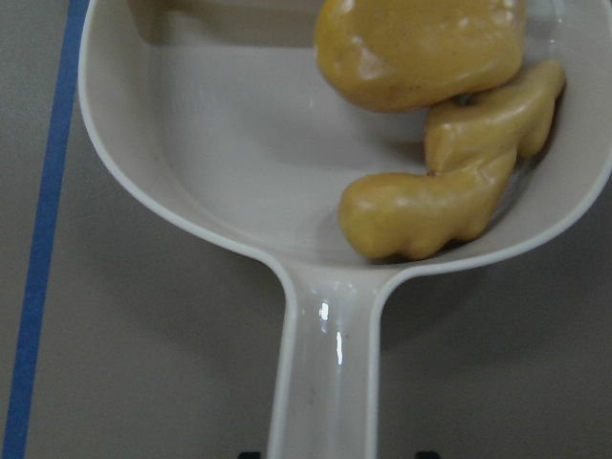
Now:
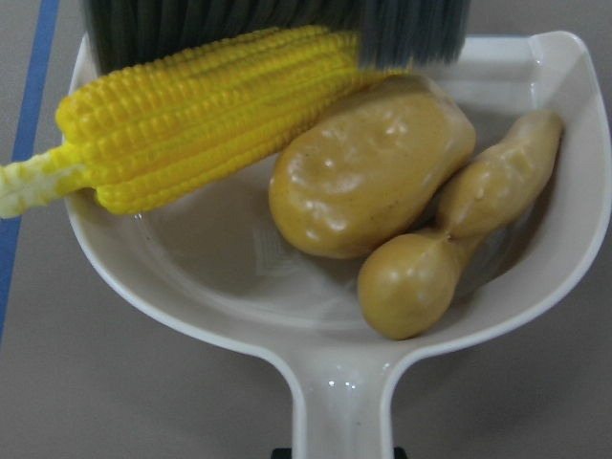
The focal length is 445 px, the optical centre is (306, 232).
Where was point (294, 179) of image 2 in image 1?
moved
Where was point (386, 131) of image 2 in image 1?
moved
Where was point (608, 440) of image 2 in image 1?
out of view
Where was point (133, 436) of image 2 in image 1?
out of view
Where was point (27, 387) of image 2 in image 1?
out of view
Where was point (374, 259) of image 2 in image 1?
moved
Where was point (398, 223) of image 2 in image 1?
moved
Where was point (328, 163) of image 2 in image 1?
moved
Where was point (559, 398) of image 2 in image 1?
out of view
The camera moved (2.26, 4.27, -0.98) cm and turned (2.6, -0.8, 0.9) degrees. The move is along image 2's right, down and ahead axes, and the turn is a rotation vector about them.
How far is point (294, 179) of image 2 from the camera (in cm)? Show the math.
Match in image 1: it moved, so can't triangulate
Depth by eye ≈ 17.5 cm
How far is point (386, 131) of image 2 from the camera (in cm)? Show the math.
Match in image 1: it moved, so can't triangulate
Depth by eye ≈ 17.4 cm
